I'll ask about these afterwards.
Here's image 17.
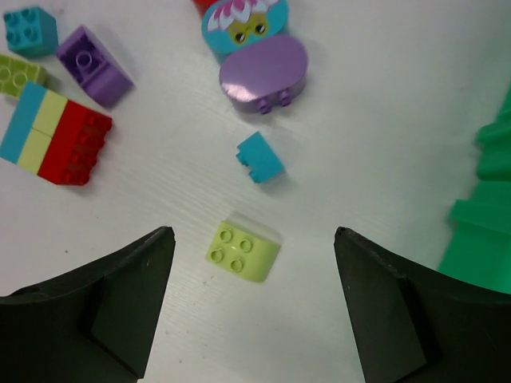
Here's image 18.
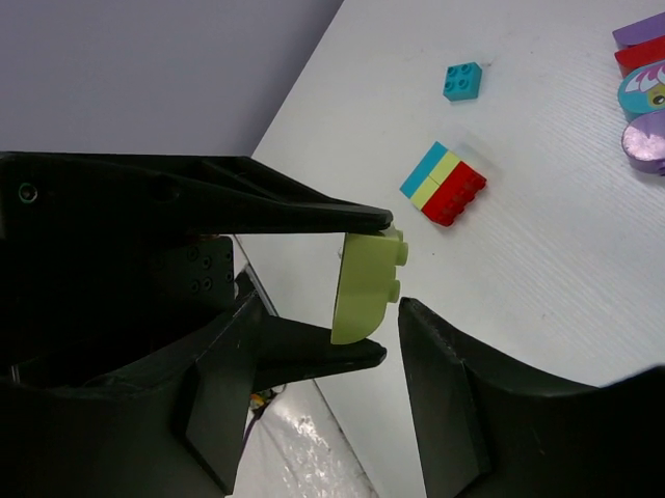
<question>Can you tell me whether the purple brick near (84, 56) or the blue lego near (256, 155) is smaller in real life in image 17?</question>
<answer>blue lego</answer>
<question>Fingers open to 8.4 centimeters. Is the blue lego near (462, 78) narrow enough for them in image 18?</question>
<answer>Yes</answer>
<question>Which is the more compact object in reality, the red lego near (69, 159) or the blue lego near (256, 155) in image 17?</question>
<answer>blue lego</answer>
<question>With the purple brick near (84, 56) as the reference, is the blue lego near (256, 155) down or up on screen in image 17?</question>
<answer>down</answer>
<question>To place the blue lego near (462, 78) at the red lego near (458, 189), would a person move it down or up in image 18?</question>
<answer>down</answer>
